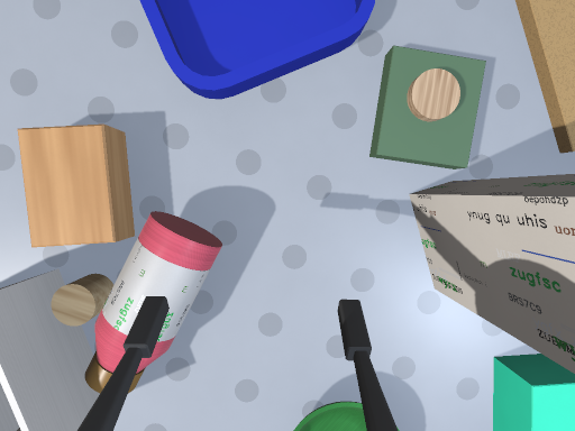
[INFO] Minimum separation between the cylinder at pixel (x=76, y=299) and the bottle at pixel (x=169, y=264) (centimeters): 0.3
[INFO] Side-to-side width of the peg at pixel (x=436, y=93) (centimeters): 2.9
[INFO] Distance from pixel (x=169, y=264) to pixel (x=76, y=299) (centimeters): 6.7
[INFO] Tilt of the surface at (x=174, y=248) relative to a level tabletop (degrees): 6
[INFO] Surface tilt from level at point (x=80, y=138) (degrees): 0
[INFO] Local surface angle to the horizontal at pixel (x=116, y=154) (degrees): 90
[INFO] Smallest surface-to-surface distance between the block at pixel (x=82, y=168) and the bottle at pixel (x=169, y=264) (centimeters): 0.9
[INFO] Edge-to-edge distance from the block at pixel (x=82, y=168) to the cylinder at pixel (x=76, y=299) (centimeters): 2.3
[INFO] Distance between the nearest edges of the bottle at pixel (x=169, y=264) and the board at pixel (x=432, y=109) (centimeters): 10.8
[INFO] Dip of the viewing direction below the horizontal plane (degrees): 85
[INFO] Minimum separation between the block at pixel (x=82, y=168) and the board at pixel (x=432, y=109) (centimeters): 15.5
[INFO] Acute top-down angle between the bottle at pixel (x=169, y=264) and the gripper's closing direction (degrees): 64
